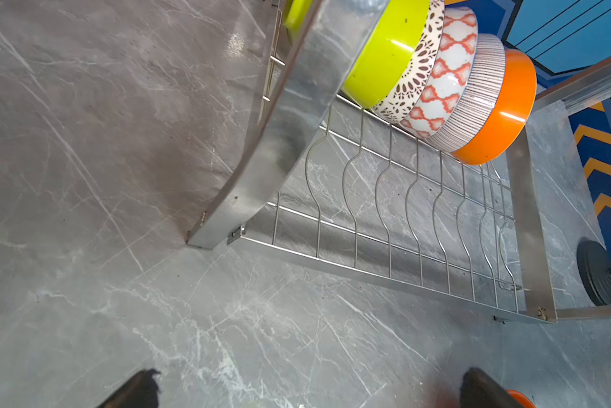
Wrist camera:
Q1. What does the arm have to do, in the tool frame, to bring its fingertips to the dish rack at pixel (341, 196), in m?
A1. 0.031 m right; 0.049 m down; 0.233 m forward.

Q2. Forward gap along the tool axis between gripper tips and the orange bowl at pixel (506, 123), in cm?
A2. About 23.9 cm.

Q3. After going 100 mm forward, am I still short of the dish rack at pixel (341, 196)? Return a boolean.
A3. True

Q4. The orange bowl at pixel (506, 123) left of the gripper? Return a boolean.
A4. False

